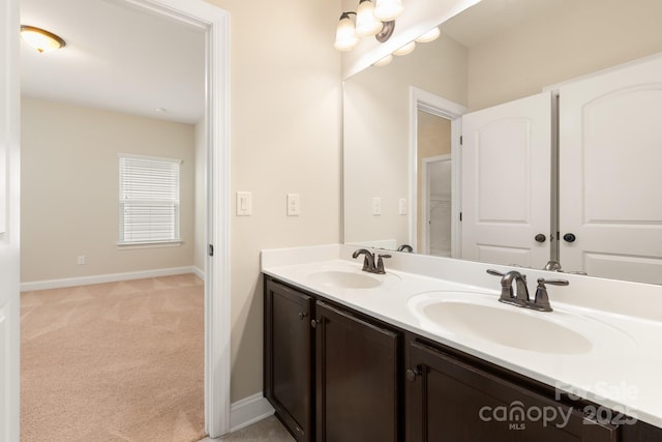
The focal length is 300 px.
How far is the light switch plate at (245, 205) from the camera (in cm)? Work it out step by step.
Edges: (244, 191), (244, 216)
Real size ≈ 12.9 cm
Size in the image = 216 − 191 = 25 px
Depth = focal length × real size ÷ size in the image = 300 × 12.9 ÷ 25 = 154.8 cm
